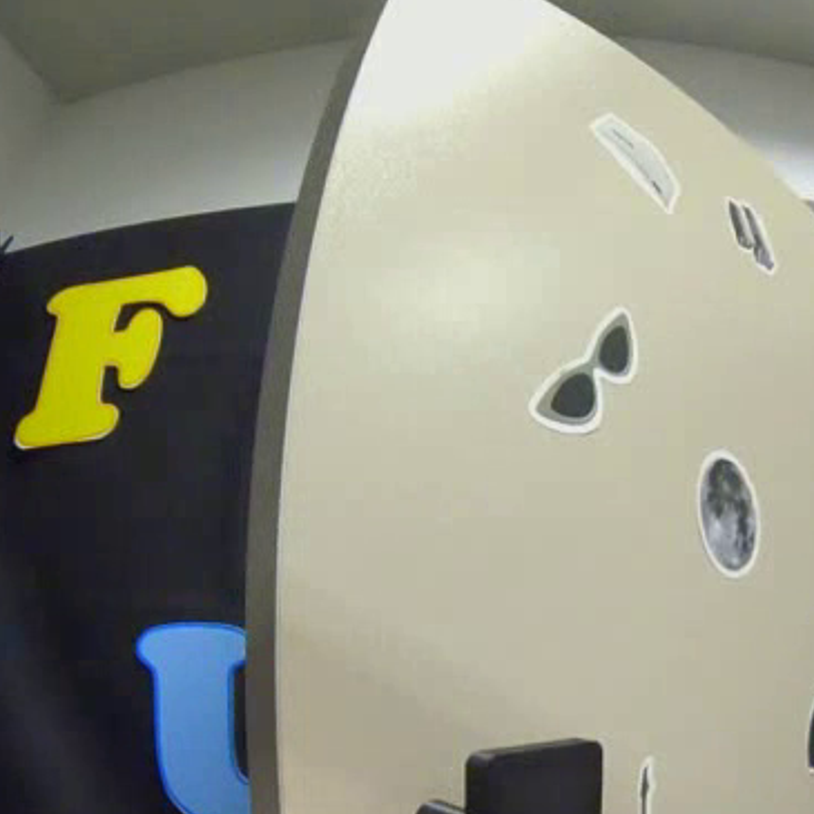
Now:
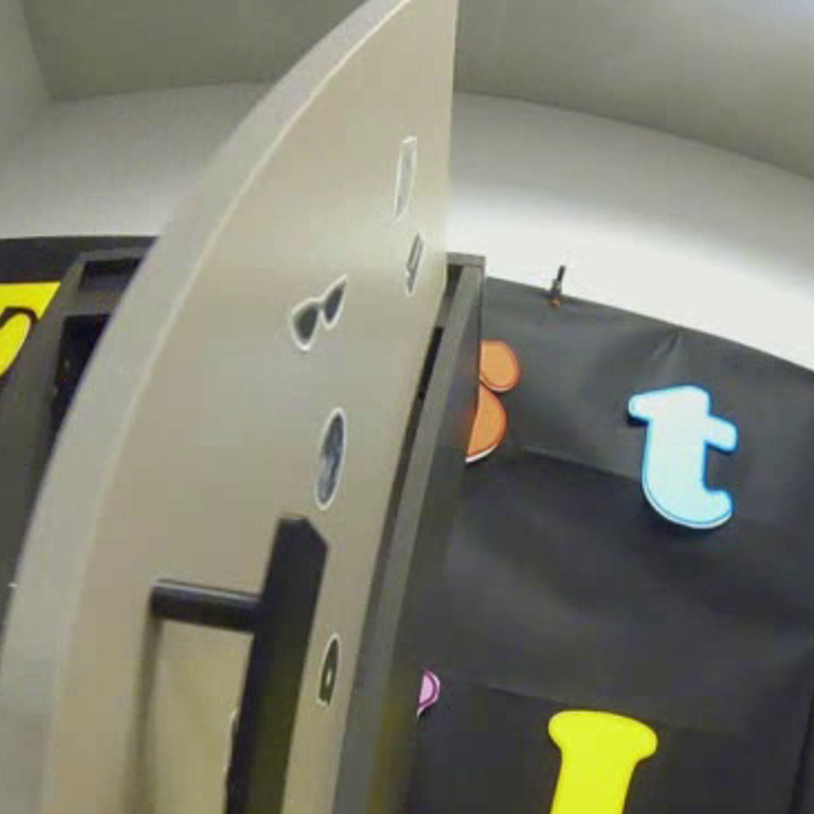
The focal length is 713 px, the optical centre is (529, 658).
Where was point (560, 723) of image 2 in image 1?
out of view
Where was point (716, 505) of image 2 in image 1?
out of view
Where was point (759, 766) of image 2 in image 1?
out of view
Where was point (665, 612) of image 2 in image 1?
out of view
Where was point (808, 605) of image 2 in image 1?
out of view
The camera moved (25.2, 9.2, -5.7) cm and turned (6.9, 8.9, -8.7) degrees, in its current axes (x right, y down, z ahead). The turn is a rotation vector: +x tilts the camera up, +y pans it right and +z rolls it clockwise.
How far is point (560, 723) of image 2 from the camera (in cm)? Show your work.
In image 1: out of view, so can't triangulate
Estimated depth ≈ 99.3 cm
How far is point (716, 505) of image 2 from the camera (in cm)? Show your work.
In image 1: out of view, so can't triangulate
Estimated depth ≈ 106.2 cm
